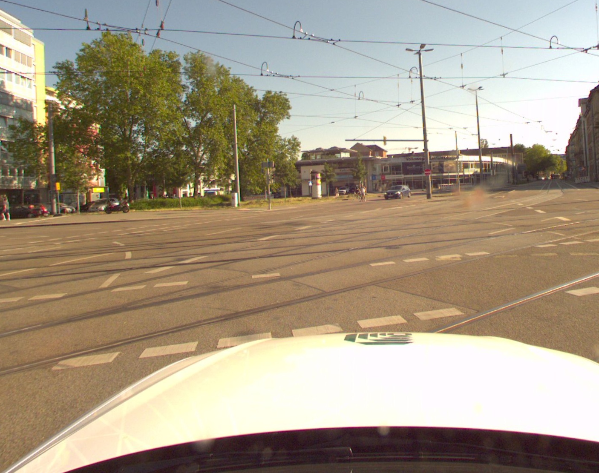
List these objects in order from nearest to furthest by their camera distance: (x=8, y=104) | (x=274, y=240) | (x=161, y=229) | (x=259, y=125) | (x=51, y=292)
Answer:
1. (x=51, y=292)
2. (x=274, y=240)
3. (x=161, y=229)
4. (x=8, y=104)
5. (x=259, y=125)

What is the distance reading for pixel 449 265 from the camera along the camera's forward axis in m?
7.32

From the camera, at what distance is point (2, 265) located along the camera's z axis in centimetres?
1220

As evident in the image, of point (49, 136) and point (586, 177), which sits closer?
point (49, 136)

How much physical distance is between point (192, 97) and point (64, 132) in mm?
12918

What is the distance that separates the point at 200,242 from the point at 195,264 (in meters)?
4.41

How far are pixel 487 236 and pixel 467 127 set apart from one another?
2243 centimetres

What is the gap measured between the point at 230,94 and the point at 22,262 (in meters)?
50.1

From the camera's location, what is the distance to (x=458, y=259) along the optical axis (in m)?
7.73

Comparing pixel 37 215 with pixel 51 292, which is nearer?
pixel 51 292

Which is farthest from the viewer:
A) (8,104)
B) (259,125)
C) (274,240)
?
(259,125)

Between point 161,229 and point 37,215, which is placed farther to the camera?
point 37,215

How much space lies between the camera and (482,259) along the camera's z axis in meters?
7.55

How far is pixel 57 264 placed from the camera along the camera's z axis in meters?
11.7

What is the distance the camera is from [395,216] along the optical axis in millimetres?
19211

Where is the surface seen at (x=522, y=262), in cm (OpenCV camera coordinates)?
(396, 49, 688)

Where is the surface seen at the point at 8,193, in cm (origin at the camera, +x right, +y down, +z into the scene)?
(-3341, -555, 5549)

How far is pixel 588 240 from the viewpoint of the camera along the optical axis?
8.47 metres

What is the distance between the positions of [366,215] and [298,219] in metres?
3.58

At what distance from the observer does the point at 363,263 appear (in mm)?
8254

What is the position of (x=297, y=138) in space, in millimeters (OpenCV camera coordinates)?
(35, -15631, 65985)

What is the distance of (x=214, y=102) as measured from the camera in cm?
5021

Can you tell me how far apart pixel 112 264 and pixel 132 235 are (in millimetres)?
8893
